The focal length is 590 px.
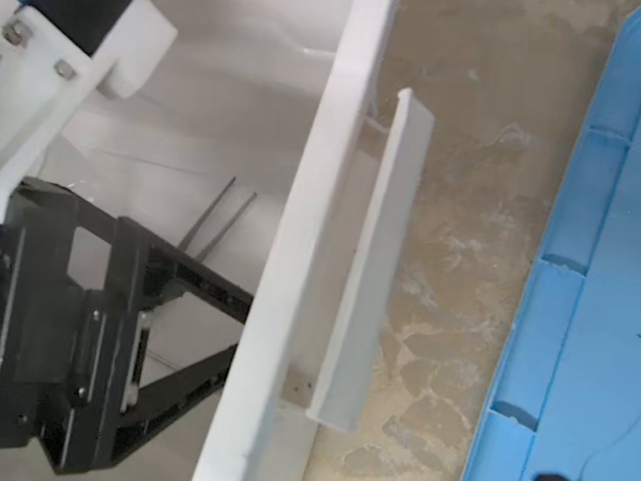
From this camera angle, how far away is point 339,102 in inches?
7.36

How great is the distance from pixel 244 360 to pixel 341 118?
0.074 meters

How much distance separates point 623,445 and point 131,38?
266 millimetres

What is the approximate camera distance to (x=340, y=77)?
0.622 feet

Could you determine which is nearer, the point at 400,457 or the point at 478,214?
the point at 400,457

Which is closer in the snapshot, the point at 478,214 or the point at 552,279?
the point at 552,279

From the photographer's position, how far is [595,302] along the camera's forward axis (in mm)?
314

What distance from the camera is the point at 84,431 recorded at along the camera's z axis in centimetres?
16.4

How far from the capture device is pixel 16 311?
157 millimetres

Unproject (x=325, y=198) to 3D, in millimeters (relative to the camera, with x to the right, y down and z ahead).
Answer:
(0, -12, 176)

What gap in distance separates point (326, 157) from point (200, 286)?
0.055m

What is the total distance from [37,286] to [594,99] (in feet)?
0.985

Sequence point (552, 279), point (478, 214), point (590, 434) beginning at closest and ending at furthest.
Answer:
point (590, 434)
point (552, 279)
point (478, 214)

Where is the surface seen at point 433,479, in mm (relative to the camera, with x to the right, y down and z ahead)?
(52, 107, 310)

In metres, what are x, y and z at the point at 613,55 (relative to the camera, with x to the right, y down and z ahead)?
(0.158, -0.097, 0.344)

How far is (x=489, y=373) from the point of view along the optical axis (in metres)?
0.319

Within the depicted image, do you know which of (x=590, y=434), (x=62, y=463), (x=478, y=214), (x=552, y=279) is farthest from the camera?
(x=478, y=214)

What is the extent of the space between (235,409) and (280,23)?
172 millimetres

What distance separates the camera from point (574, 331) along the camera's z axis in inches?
12.28

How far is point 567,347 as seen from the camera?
31.0 centimetres

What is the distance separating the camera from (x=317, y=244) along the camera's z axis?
6.84 inches

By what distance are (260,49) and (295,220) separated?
143 millimetres
